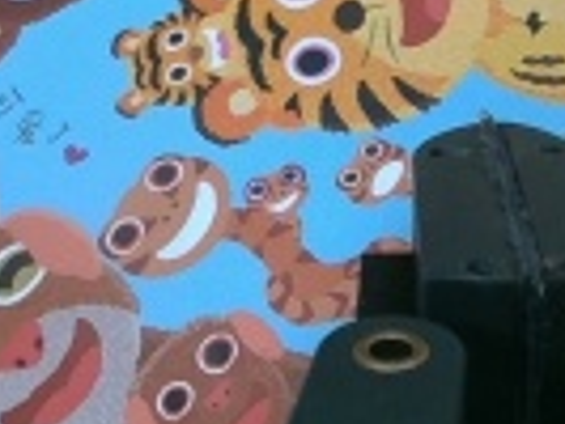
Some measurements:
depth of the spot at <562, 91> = 5 inches
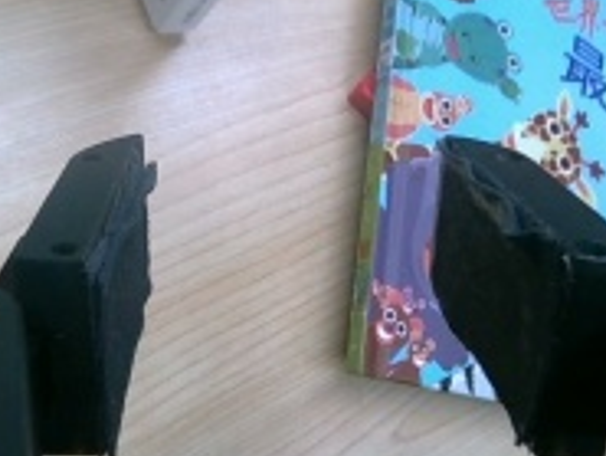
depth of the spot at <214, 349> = 9 inches
